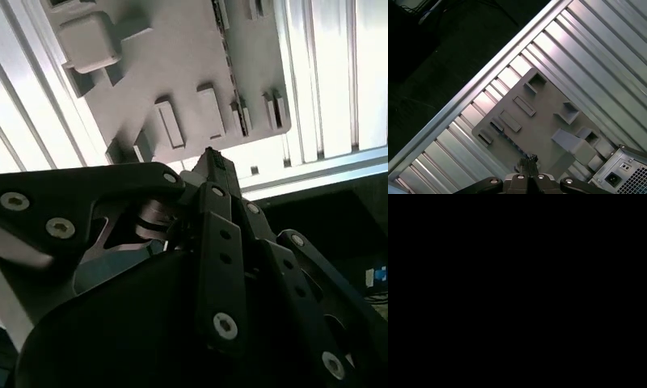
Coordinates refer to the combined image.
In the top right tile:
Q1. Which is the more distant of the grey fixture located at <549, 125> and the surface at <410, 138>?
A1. The surface at <410, 138>

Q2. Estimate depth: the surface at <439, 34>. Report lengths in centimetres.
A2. 119.1 centimetres

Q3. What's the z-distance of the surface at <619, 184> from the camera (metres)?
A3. 0.309 metres

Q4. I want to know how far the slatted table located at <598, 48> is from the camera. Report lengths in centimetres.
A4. 38.0 centimetres

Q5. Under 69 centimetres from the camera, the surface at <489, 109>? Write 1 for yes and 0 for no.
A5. 1

